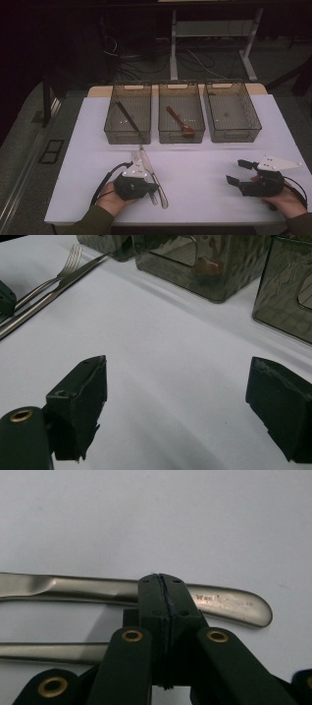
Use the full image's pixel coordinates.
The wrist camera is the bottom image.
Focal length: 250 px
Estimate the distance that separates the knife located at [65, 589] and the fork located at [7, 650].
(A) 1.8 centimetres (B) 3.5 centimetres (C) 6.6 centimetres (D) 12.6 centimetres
(B) 3.5 centimetres
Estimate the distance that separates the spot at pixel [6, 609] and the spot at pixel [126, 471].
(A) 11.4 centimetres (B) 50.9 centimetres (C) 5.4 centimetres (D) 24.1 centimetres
(A) 11.4 centimetres
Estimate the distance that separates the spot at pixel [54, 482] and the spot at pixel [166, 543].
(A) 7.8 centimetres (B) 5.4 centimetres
(A) 7.8 centimetres
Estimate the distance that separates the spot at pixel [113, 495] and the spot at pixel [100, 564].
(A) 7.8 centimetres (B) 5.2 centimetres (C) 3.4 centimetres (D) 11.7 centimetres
(B) 5.2 centimetres
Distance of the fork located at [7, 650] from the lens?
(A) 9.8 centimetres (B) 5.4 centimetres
(A) 9.8 centimetres
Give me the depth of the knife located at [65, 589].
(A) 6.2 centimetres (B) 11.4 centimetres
(B) 11.4 centimetres
